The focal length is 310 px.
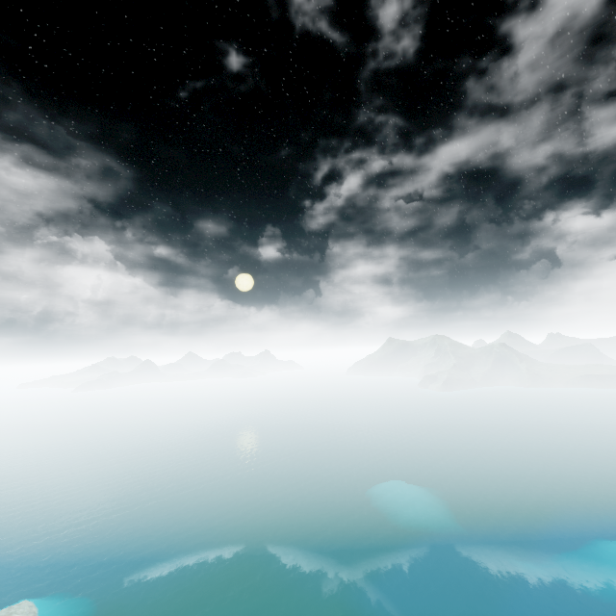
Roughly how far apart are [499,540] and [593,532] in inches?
797

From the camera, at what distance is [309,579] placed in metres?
65.4

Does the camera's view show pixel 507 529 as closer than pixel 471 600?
No

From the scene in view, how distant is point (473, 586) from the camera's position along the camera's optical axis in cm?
5959

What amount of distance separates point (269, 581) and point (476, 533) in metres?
47.9

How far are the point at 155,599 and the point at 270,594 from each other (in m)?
22.7

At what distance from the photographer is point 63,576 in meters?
69.7

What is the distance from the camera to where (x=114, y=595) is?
59.7 m

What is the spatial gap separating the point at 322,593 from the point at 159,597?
32.6 metres

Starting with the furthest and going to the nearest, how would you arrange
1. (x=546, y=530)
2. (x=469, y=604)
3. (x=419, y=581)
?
1. (x=546, y=530)
2. (x=419, y=581)
3. (x=469, y=604)

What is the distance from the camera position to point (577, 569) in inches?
2222

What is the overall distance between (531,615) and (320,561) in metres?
39.8

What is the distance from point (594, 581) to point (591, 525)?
82.8 feet

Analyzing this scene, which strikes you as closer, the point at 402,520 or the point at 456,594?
the point at 456,594

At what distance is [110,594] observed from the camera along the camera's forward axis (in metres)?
60.1

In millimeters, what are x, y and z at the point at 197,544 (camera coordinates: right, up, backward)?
(-27104, -58114, -75750)

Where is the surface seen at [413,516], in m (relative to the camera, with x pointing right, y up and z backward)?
(25.98, -51.38, -75.94)

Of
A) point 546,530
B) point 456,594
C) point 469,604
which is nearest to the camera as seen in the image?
point 469,604

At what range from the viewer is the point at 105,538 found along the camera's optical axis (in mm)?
79312

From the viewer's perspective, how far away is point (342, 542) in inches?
3044

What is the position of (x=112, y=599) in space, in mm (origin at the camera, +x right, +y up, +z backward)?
(-37202, -55301, -58500)

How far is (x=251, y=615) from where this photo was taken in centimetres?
5722

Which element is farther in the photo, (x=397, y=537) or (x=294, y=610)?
(x=397, y=537)
